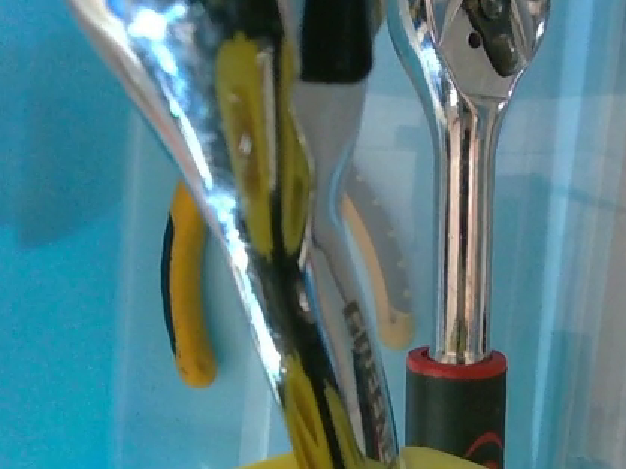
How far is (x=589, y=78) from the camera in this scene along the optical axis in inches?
6.69

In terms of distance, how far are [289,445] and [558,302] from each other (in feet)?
0.331

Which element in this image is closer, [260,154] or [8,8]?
[260,154]

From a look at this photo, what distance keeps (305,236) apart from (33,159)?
0.142 m

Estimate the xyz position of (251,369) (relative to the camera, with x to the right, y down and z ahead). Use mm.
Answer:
(-21, 46, 200)

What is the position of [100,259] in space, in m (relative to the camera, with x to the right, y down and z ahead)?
(-0.071, 0.009, 0.201)

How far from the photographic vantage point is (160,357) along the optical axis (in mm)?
209

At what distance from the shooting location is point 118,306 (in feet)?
0.688

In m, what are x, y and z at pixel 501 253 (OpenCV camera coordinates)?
(0.058, 0.006, 0.178)

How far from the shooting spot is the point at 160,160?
0.678 feet

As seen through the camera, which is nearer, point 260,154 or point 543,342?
point 260,154

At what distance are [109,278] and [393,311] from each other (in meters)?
0.099

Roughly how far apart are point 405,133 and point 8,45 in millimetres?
112

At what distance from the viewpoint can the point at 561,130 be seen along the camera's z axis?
173 millimetres

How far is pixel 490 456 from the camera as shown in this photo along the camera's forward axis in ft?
0.419

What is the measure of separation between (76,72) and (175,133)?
15.2cm

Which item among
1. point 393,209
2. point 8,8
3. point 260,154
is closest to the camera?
point 260,154

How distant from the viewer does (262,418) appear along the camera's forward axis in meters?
0.200

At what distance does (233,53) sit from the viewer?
0.046 meters

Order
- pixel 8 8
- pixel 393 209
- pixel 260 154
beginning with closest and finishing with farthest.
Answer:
pixel 260 154 < pixel 8 8 < pixel 393 209

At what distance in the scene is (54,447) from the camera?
0.186m

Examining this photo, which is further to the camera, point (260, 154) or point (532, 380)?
point (532, 380)

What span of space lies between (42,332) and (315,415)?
146mm
